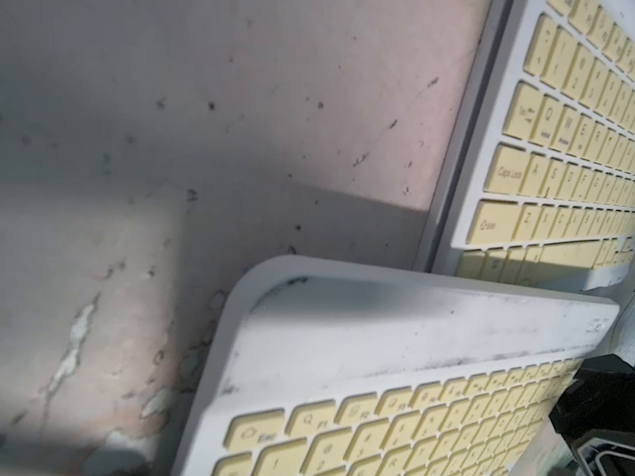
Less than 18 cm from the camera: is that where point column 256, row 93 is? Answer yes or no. yes
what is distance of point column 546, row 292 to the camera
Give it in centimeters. 17.0
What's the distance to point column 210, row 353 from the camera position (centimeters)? 9.3
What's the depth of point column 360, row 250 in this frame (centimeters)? 11.5
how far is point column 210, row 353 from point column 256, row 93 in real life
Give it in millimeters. 55
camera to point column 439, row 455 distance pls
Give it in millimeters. 178
